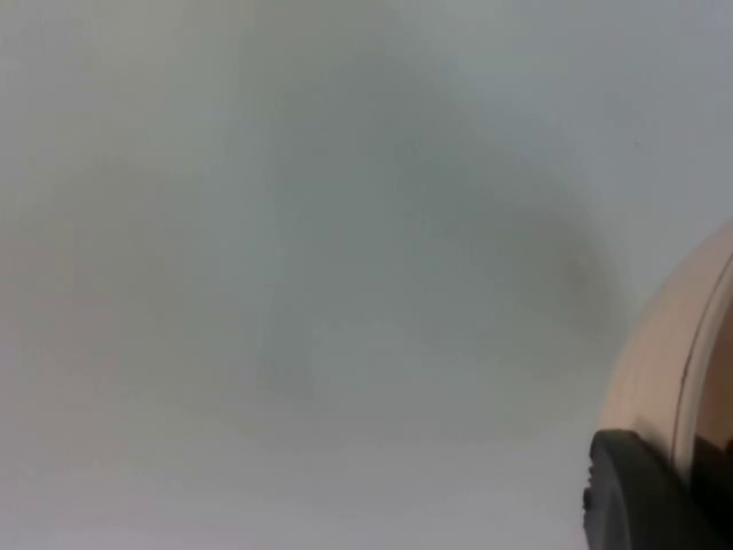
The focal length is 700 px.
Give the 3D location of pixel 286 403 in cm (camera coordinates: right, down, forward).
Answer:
(-3.2, 4.5, 27.0)

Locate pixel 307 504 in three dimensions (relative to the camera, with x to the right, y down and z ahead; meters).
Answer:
(-0.024, 0.082, 0.266)

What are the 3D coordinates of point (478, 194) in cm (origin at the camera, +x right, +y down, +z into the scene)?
(4.5, -3.9, 29.3)

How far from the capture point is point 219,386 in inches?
10.50

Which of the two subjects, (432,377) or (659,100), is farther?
(659,100)

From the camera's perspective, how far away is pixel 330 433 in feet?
0.888

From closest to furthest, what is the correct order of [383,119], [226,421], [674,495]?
1. [674,495]
2. [226,421]
3. [383,119]

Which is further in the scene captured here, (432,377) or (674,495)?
(432,377)

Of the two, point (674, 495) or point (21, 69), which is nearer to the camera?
point (674, 495)

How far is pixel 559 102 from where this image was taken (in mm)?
304

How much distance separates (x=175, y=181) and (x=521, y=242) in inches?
5.58

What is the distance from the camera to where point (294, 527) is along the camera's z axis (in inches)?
10.41

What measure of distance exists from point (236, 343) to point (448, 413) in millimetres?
88

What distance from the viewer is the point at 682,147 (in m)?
0.310

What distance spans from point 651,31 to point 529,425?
7.19 inches

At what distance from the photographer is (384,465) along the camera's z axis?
0.893 feet

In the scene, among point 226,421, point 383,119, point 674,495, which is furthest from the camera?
point 383,119

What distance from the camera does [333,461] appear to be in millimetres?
270

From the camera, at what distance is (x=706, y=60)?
31.8cm

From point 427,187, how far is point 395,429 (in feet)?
0.324

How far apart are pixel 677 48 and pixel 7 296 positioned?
0.296 metres

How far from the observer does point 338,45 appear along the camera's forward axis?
292 millimetres

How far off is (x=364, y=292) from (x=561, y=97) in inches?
4.79
